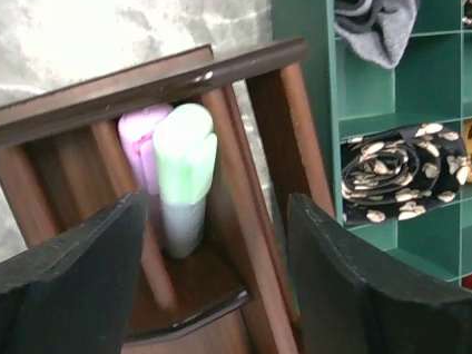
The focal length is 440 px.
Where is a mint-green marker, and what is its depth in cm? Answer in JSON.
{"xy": [183, 138], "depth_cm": 15.3}
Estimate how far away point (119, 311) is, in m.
0.121
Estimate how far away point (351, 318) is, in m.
0.072
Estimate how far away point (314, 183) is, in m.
0.186
